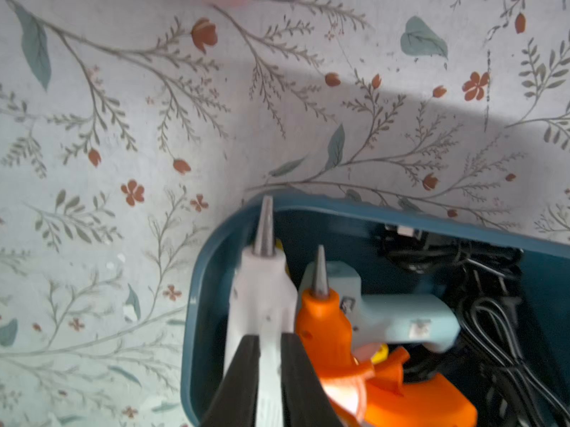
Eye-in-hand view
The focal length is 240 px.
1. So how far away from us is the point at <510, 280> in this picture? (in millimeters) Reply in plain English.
The point at <510, 280> lies at roughly 163 millimeters from the camera.
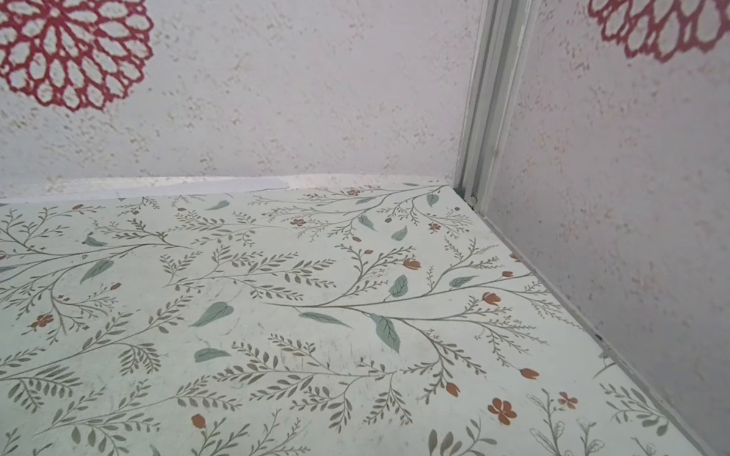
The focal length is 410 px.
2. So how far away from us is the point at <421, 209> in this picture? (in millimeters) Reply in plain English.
The point at <421, 209> lies at roughly 470 millimeters from the camera.
